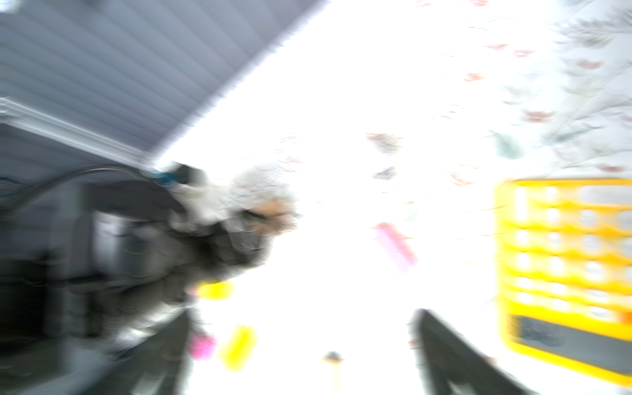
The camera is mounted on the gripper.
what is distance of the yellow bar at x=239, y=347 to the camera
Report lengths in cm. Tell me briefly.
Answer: Maybe 34.6cm.
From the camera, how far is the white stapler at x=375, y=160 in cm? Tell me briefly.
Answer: 26.2cm from the camera.
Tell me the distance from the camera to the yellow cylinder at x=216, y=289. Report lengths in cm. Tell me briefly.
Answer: 39.5cm or so.
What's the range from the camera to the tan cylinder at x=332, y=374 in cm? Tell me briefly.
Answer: Close to 25.8cm.
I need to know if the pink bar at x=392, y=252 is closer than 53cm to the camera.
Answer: yes
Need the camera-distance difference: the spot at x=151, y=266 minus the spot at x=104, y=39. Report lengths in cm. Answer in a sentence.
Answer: That's about -32.4cm.
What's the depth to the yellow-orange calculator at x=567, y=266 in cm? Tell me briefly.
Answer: Approximately 17.8cm.
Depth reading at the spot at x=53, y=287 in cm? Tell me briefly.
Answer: Estimated at 17.1cm.
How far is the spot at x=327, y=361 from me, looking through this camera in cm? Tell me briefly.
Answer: Somewhere near 26.6cm.
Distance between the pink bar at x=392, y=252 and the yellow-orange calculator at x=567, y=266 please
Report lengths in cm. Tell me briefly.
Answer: Straight line: 13.6cm.
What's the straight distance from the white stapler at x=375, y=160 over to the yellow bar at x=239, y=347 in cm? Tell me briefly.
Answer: Around 33.3cm, point to point.
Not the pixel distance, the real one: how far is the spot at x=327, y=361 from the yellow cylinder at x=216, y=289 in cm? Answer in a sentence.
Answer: That's roughly 22.8cm.
